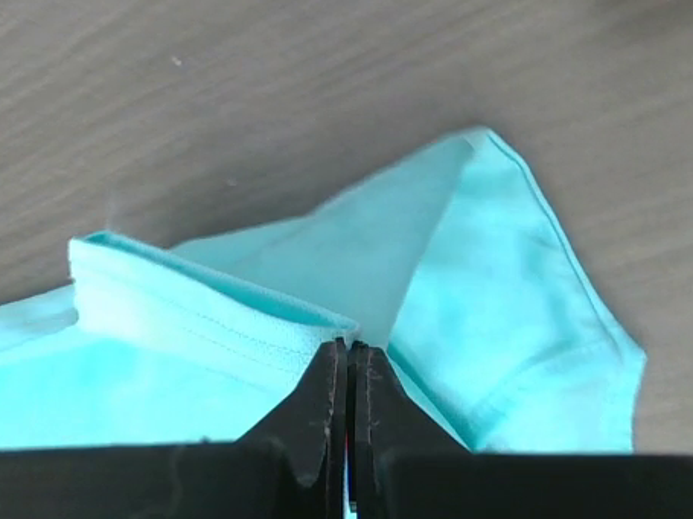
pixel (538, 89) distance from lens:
238 mm
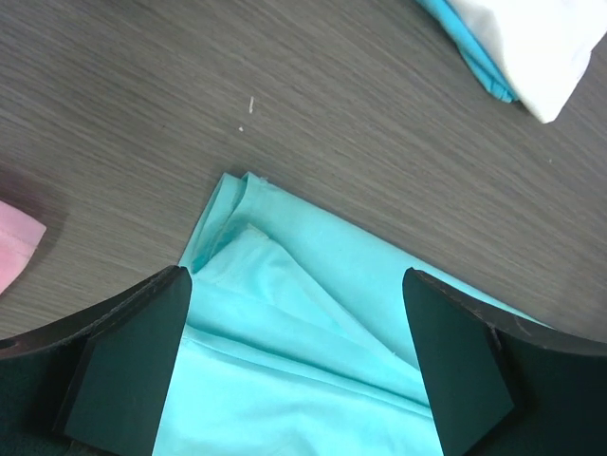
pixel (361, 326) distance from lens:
303 mm
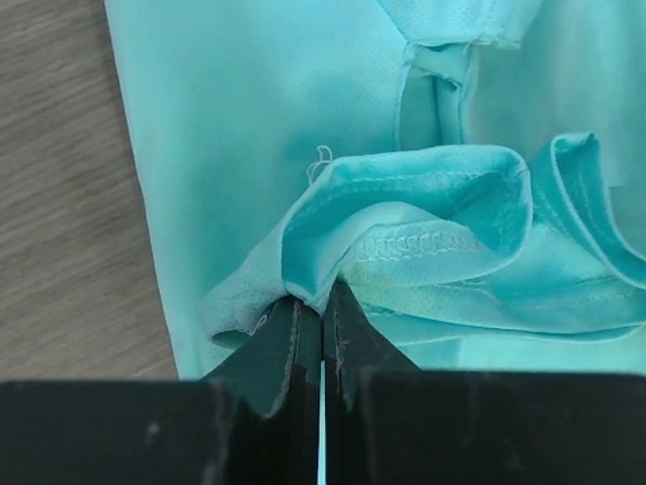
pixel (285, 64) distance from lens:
175 mm
